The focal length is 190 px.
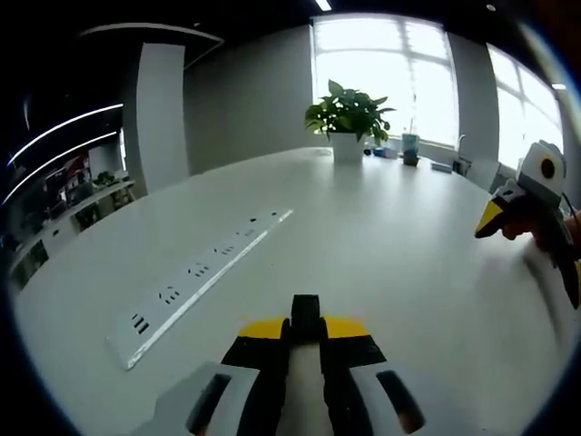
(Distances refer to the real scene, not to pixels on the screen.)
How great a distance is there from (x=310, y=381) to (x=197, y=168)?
11.330 ft

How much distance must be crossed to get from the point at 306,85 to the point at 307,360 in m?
2.49

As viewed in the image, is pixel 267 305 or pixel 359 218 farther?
pixel 359 218

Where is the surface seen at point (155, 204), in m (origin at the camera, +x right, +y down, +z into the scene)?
(-0.382, -0.063, 0.405)

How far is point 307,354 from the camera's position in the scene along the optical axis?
0.10 metres

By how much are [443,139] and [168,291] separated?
248.4 cm

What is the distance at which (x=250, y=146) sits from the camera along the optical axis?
7.977 ft

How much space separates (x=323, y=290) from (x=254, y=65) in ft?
9.51

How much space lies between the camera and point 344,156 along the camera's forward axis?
0.77 meters

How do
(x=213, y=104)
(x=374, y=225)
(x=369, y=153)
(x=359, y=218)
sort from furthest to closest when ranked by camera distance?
1. (x=213, y=104)
2. (x=369, y=153)
3. (x=359, y=218)
4. (x=374, y=225)

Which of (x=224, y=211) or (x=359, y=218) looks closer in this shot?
(x=359, y=218)

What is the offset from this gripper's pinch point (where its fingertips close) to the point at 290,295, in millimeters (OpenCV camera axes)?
(-5, 4, 25)

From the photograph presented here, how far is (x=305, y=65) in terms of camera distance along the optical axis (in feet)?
5.63

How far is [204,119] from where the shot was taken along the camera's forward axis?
246.8cm

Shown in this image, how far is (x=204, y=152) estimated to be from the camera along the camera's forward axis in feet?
8.93

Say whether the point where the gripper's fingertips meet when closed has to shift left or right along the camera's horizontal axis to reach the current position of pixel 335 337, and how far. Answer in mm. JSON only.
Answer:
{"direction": "right", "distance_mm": 19}

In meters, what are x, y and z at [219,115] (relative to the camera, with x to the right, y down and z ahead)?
(-1.213, -1.700, 2.367)

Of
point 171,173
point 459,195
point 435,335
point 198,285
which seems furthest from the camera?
point 171,173

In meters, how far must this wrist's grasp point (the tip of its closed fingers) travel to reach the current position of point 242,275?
0.07

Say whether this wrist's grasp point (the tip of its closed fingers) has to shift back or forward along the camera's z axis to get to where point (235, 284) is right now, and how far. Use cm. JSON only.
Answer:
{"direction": "forward", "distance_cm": 3.7}

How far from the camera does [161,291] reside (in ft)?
0.48

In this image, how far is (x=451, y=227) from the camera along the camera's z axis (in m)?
0.23

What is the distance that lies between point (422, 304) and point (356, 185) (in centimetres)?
34.3

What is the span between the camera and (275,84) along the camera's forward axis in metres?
1.93

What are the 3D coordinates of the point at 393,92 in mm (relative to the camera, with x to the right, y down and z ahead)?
(1059, -1534, 1575)

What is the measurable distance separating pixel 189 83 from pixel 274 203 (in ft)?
12.09

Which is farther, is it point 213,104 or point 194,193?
point 213,104
